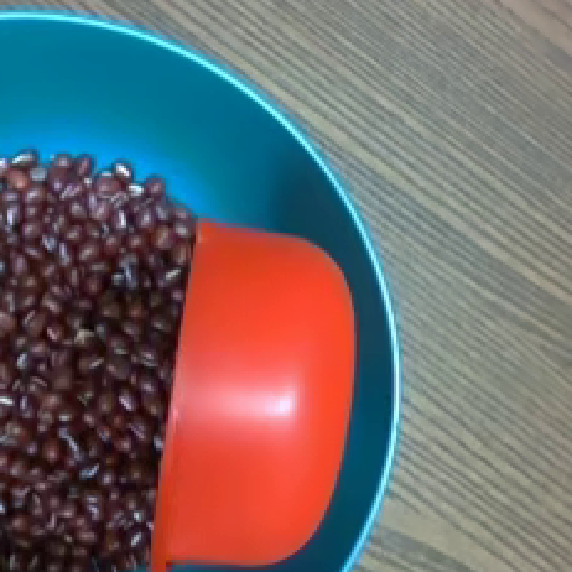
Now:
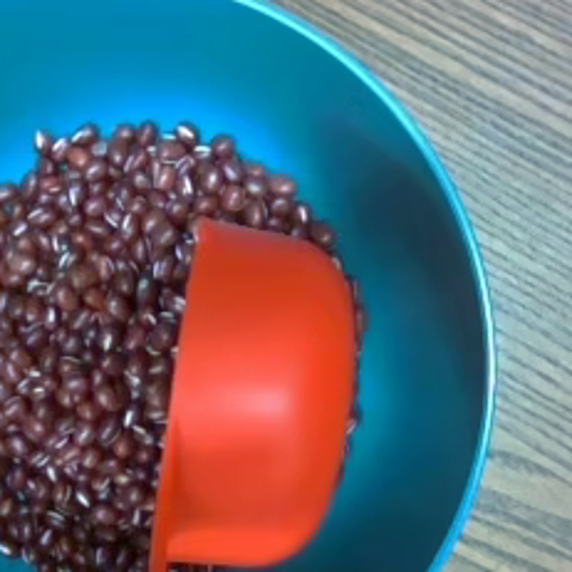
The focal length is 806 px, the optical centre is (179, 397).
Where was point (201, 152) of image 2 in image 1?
[134, 190]
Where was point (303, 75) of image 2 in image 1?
[253, 140]
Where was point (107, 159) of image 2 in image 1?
[46, 185]
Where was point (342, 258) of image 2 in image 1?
hidden
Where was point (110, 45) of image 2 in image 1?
[72, 83]
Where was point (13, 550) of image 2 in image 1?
out of view
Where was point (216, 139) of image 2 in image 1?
[149, 180]
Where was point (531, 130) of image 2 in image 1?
[398, 199]
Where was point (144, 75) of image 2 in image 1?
[95, 113]
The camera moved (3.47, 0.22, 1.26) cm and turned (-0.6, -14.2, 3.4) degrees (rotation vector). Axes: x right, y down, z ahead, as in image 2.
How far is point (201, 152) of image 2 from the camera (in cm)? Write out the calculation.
In image 1: (134, 190)
Lens distortion: small
Without the rotation = (134, 190) rotated by (0.6, 14.2, -3.4) degrees = (323, 175)
Shift in x = 323 - 201 = 122 px
Pixels from centre = 323 - 179 = 144 px
Depth = (focal length · move right - pixels from centre · move ahead) / shift = (806 · 3.47 - 144 · 1.26) / 122 = (2796.82 - 181.44) / 122 = 2615.38 / 122 = 21.4 cm
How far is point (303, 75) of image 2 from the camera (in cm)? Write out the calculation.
In image 1: (253, 140)
Lens distortion: small
Without the rotation = (253, 140) rotated by (0.6, 14.2, -3.4) degrees = (447, 106)
Shift in x = 447 - 303 = 144 px
Pixels from centre = 447 - 179 = 268 px
Depth = (focal length · move right - pixels from centre · move ahead) / shift = (806 · 3.47 - 268 · 1.26) / 144 = (2796.82 - 337.68) / 144 = 2459.14 / 144 = 17.1 cm
